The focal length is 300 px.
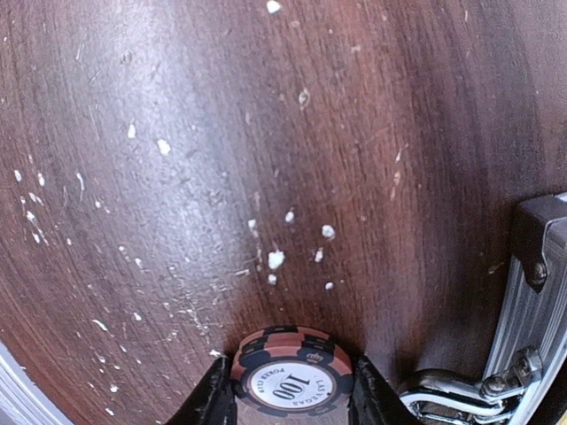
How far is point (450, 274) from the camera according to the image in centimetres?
7.7

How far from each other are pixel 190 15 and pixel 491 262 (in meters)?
0.105

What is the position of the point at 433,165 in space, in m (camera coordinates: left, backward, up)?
(-0.035, -0.066, 0.011)

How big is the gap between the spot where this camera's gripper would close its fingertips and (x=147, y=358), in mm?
56

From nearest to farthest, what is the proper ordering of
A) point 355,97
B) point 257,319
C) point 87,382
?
point 355,97 < point 257,319 < point 87,382

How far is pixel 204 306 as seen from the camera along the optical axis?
3.35 inches

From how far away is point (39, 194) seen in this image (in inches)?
2.95

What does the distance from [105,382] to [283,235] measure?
119mm

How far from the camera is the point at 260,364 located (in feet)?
0.261

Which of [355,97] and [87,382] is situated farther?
[87,382]

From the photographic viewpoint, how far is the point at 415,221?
0.072 metres

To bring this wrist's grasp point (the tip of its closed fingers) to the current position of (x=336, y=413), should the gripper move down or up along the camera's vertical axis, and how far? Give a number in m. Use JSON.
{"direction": "down", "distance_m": 0.030}

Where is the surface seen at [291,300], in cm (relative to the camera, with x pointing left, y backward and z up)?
(-0.1, -8.2, -2.5)

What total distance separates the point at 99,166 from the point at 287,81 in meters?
0.055

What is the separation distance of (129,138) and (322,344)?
7.7 centimetres

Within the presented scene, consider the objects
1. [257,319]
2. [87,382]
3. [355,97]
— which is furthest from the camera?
[87,382]

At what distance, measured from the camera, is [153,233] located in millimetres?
77

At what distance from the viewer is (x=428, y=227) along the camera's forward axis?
72 mm

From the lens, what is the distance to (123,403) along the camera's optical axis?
0.376ft

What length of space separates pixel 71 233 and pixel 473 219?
120 mm

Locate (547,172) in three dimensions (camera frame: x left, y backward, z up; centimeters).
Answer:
(-7.6, -6.4, 1.1)

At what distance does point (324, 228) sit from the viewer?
7.4 cm

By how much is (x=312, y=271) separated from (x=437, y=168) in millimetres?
42

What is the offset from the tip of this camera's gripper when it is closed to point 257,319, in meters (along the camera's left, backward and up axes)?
(0.011, 0.007, 0.022)

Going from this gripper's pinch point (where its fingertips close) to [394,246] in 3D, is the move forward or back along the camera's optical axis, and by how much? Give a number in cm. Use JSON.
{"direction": "back", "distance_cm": 1.7}

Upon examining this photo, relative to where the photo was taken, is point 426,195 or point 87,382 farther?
point 87,382
